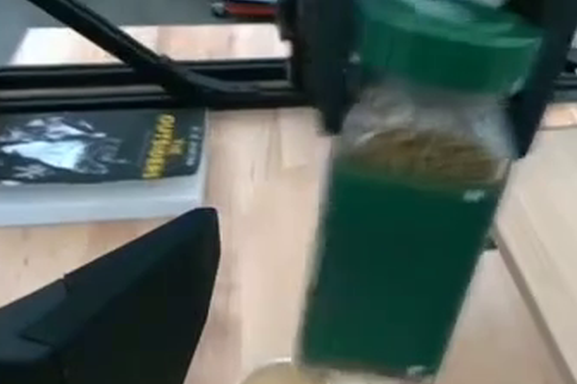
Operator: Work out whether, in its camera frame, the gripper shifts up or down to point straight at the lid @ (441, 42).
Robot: up
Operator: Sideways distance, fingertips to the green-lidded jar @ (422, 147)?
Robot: 0.2 centimeters right
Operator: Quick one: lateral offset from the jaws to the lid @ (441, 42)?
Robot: 0.5 centimeters right
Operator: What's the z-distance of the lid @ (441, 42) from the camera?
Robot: about 11.2 centimeters
